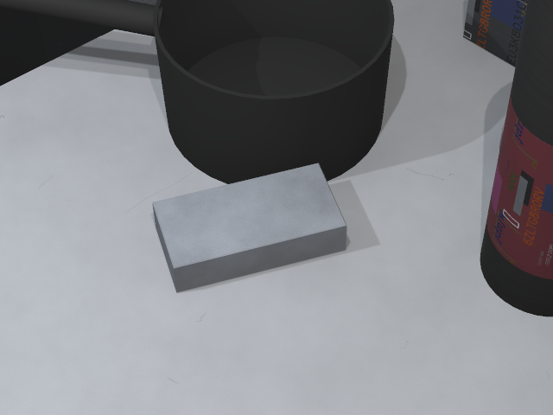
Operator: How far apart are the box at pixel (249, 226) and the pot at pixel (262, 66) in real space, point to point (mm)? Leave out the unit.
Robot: 186
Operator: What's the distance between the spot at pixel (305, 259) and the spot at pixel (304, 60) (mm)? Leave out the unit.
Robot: 198
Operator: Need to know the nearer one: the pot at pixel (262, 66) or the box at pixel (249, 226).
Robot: box
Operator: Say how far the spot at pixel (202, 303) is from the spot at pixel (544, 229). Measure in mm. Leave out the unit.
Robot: 230
